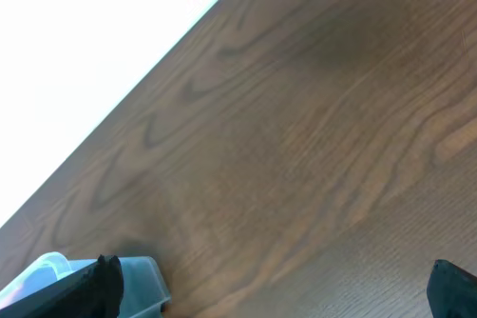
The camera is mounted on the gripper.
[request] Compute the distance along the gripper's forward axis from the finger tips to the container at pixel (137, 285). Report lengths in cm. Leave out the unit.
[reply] 20
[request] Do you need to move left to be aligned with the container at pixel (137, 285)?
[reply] Yes
